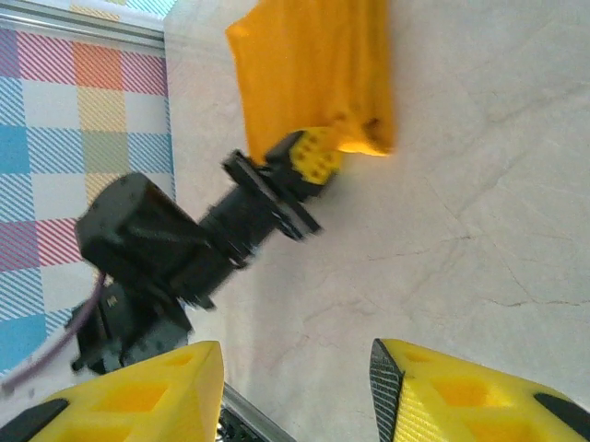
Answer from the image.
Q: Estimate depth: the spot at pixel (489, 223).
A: 9.8 inches
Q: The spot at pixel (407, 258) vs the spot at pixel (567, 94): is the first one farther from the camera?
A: Yes
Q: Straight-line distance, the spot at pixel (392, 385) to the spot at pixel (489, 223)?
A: 8.4 inches
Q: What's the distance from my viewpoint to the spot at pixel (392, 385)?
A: 3.0 inches
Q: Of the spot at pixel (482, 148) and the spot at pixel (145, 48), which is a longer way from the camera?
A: The spot at pixel (145, 48)
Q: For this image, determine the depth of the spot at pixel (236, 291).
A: 22.6 inches
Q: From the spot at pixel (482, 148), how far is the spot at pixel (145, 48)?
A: 30.8 inches
